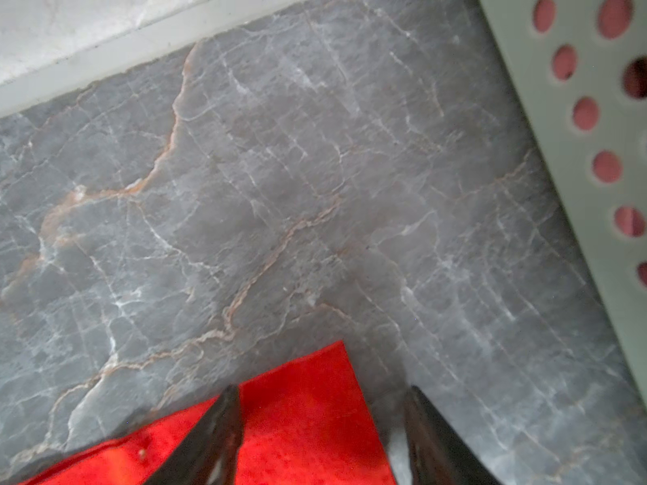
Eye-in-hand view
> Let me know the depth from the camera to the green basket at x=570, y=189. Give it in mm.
88 mm
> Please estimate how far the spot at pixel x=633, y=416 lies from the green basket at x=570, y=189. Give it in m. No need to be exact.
0.07 m
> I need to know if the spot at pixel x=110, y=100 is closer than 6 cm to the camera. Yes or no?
No
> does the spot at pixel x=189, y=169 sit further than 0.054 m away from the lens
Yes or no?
Yes
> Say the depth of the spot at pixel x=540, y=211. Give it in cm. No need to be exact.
10 cm
